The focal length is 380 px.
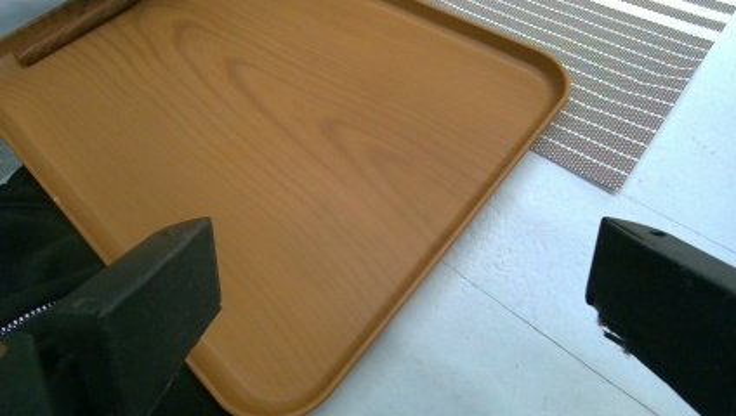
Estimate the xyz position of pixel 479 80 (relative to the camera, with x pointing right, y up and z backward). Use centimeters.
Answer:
(7.3, 8.3, -24.5)

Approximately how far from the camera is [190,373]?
173 millimetres

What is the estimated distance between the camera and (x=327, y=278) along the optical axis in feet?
0.620

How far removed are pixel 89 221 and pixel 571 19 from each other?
345 millimetres

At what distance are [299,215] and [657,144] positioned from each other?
20.7cm

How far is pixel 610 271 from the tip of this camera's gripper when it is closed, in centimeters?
5.4

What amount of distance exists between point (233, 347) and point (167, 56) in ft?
0.760

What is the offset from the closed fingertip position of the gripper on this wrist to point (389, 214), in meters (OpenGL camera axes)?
(0.003, 0.003, -0.091)

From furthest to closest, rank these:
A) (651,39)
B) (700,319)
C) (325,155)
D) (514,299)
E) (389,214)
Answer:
(651,39)
(325,155)
(389,214)
(514,299)
(700,319)

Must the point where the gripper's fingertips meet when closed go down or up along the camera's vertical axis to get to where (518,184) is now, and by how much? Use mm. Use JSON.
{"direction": "up", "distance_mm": 19}

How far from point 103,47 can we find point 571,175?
1.166 ft

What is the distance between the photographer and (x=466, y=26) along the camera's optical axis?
0.858ft

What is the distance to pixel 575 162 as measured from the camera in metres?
0.213

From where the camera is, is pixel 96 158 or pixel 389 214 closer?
pixel 389 214

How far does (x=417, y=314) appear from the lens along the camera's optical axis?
7.07 inches

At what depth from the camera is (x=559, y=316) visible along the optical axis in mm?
174

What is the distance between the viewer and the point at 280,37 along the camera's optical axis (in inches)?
11.26

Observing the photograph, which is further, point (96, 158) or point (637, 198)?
point (96, 158)

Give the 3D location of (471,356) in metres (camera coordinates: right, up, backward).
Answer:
(0.047, -0.067, -0.169)

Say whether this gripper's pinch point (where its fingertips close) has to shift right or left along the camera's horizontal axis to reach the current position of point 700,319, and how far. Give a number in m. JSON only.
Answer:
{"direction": "right", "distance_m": 0.050}

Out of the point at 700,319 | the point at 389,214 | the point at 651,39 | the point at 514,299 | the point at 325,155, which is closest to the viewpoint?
the point at 700,319

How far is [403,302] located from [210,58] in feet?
0.761

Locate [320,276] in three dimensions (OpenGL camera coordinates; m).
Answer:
(-0.024, -0.035, -0.190)

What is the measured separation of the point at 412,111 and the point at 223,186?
0.407 ft

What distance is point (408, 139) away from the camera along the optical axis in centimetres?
22.7

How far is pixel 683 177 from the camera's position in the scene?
0.667 ft

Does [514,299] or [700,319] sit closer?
[700,319]
